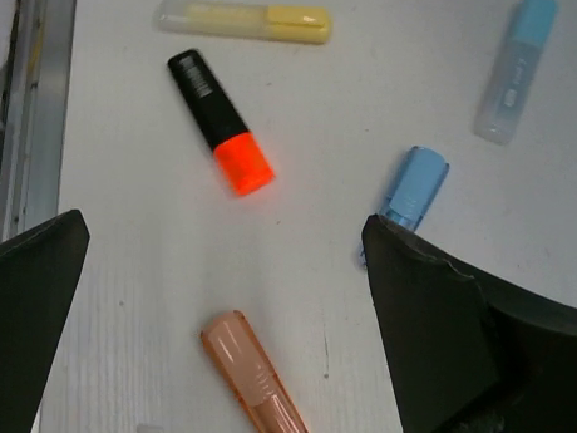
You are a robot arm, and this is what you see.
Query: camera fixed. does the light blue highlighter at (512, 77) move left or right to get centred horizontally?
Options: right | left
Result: left
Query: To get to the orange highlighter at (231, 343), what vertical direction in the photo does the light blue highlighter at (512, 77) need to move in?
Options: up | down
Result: down
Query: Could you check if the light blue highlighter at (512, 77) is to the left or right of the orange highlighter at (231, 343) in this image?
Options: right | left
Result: right
